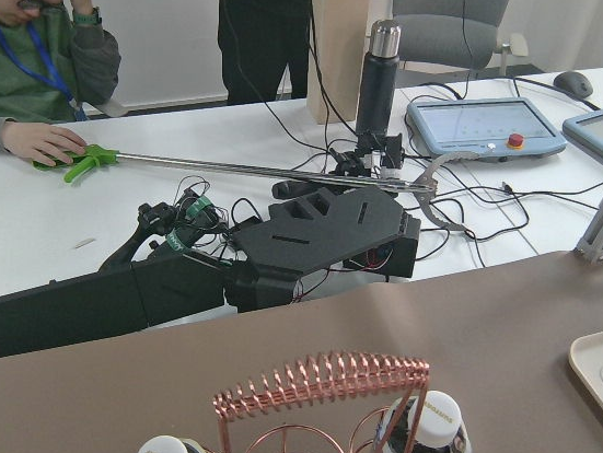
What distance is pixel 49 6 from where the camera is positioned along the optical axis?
3.597ft

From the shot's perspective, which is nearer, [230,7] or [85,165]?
[85,165]

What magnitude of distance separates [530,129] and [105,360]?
0.971 metres

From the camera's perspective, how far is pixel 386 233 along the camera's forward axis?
70.4cm

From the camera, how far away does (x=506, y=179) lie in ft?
3.353

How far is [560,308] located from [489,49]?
156.4 centimetres

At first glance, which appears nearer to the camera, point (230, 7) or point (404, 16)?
point (230, 7)

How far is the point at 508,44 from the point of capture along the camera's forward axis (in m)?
1.928

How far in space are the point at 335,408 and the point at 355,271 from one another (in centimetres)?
30.3

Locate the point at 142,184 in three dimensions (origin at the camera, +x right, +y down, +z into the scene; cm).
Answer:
(-30.3, -8.1, 97.6)

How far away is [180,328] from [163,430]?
0.126 meters

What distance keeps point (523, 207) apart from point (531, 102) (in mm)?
356

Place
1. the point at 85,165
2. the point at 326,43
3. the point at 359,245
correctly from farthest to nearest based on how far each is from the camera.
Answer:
the point at 326,43
the point at 85,165
the point at 359,245

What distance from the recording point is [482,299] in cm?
65.7

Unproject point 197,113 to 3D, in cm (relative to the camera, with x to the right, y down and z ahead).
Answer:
(-23.9, -26.1, 117.8)

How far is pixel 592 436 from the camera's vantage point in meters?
0.527

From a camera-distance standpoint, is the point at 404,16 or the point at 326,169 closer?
the point at 326,169

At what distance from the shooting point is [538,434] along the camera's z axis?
52.6 centimetres

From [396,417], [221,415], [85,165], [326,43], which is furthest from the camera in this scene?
[326,43]

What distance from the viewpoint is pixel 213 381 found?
56.0 cm

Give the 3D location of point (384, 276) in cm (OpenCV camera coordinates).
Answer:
(13.4, 8.0, 81.6)

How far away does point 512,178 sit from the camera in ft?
3.365

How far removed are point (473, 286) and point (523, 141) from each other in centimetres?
52.3
